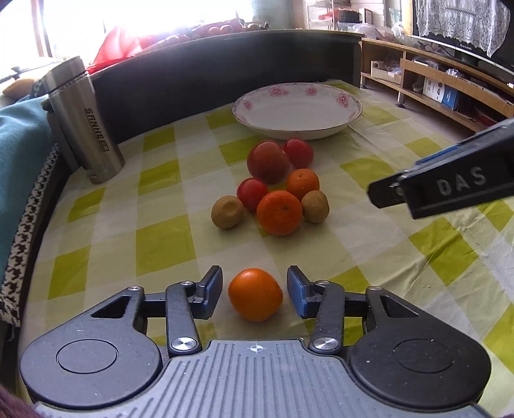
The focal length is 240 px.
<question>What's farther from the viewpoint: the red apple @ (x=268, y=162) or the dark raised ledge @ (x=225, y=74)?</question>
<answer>The dark raised ledge.</answer>
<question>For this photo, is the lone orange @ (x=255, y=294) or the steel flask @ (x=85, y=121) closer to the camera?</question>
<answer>The lone orange.</answer>
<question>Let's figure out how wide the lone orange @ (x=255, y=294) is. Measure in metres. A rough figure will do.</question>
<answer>0.03 metres.</answer>
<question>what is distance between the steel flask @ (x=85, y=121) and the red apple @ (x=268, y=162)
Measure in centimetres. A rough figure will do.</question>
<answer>25 centimetres.</answer>
